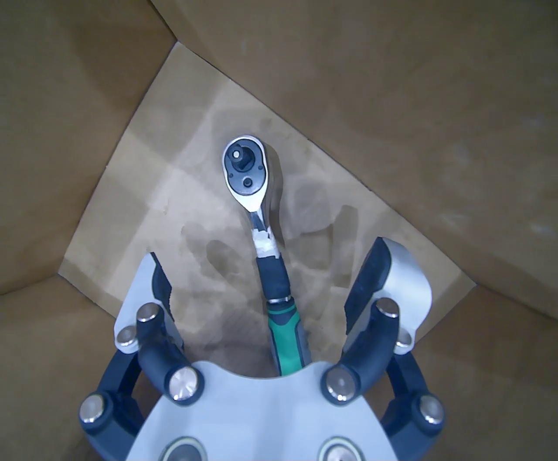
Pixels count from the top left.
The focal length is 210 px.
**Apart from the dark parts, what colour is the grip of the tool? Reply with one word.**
Green

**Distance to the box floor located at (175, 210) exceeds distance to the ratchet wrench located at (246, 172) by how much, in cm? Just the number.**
3.5

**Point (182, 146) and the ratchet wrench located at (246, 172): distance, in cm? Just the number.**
6.3

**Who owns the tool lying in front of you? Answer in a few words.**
Can't tell from the photo.

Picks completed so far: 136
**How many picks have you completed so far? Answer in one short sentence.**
I have completed 136 picks so far.

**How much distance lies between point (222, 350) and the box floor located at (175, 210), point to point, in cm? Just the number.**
12.8

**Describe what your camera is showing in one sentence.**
A ratchet wrench lies at the bottom of a brown box, with the open fingers of my gripper on either side of its handle.

